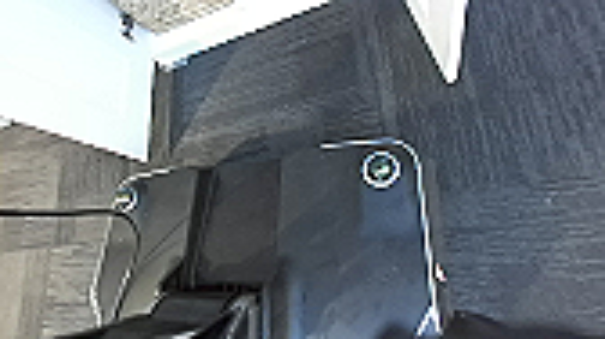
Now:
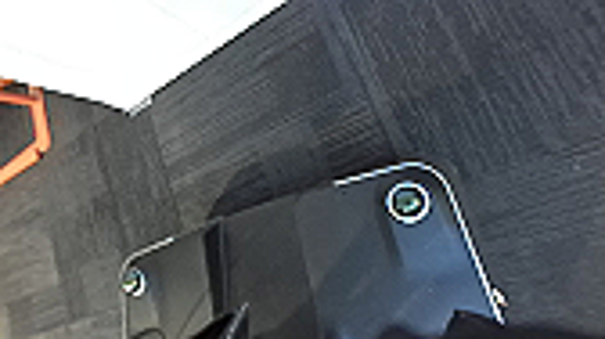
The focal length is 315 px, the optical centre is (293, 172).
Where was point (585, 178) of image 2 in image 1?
[552, 213]
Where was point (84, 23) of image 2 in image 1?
out of view
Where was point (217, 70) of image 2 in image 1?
[253, 47]
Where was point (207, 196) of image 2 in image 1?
[212, 156]
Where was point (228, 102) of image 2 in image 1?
[254, 78]
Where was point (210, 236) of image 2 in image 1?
[204, 175]
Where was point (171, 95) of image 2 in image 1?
[205, 61]
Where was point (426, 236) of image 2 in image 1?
[389, 201]
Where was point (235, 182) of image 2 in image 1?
[240, 149]
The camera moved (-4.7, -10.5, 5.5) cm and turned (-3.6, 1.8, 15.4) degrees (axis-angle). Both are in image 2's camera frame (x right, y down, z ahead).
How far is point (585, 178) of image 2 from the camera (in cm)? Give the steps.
In image 1: (552, 213)
Lens distortion: small
With the camera's turn undone = (552, 213) rotated by (3.6, -1.8, -15.4) degrees = (535, 125)
Shift in y = 125 - 178 = -53 px
Pixels from centre = 125 - 172 = -47 px
Depth = (focal length * move down - pixels from centre * move ahead) / shift = (315 * (-10.5) - (-47) * 5.5) / (-53) = (-3307.5 - (-258.5)) / (-53) = -3049 / (-53) = 57.5 cm
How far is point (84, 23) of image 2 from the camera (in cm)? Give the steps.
In image 1: out of view, so can't triangulate
Depth by eye: about 71.5 cm
